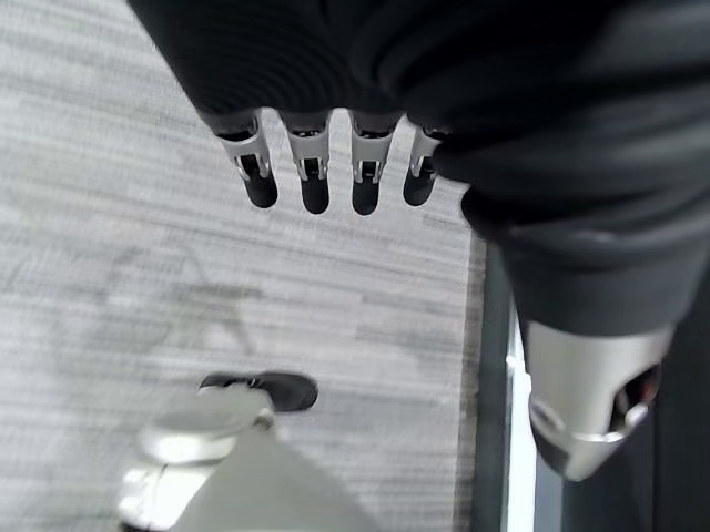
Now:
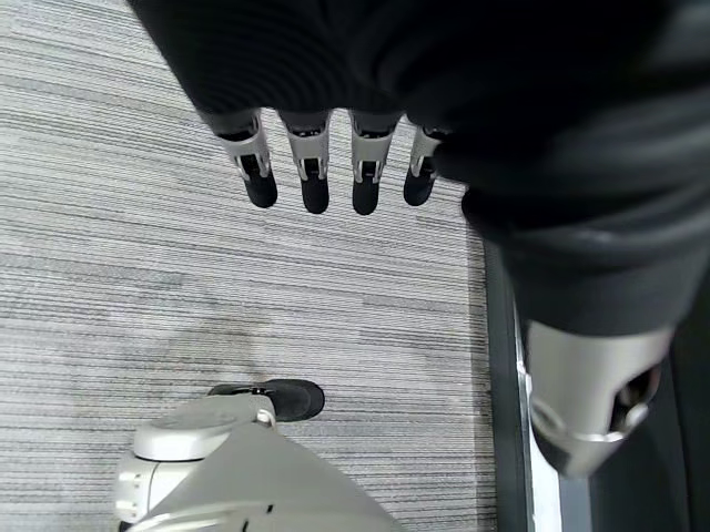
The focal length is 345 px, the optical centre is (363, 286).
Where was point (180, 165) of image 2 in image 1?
[187, 144]
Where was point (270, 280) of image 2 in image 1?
[271, 270]
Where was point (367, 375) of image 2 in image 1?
[361, 370]
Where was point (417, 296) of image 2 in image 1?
[416, 295]
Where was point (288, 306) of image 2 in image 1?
[288, 297]
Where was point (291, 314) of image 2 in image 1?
[290, 305]
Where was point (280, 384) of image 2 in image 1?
[276, 376]
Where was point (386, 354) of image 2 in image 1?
[381, 351]
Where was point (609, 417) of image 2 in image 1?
on the gripper
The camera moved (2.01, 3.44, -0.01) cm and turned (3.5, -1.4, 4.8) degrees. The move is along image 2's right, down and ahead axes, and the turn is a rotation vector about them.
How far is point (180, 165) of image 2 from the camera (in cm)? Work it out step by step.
In image 1: (187, 144)
Lens distortion: small
Without the rotation = (187, 144) rotated by (-3.5, 1.4, -4.8) degrees = (191, 184)
Disparity in y = 184 − 165 = 19 px
Pixels from centre = 184 − 286 = -102 px
Depth = (focal length × move down − pixels from centre × move ahead) / disparity = (345 × 3.44 − (-102) × (-0.01)) / 19 = (1186.8 − 1.02) / 19 = 1185.78 / 19 = 62.4 cm
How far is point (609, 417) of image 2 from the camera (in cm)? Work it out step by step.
In image 1: it moves with the camera, so can't triangulate
Estimated depth ≈ 6.5 cm
